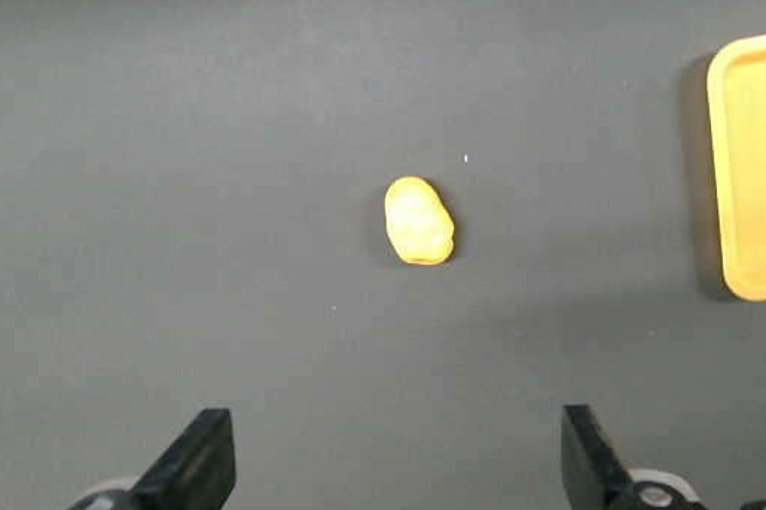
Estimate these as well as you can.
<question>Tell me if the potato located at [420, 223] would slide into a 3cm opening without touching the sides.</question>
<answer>Nope</answer>
